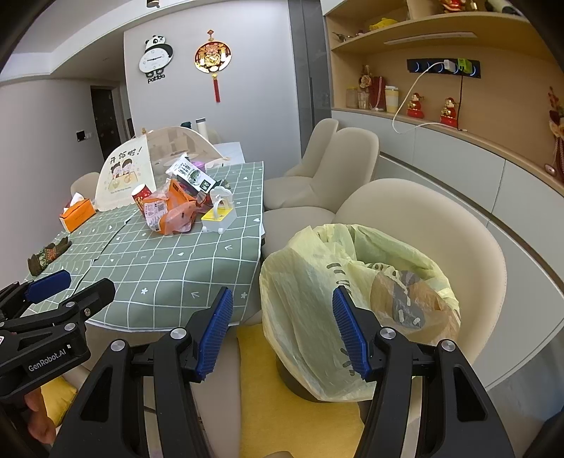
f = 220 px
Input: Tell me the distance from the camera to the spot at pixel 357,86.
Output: approximately 122 centimeters
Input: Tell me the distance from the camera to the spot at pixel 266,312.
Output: approximately 26 centimeters
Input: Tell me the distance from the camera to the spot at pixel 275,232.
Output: approximately 104 centimeters
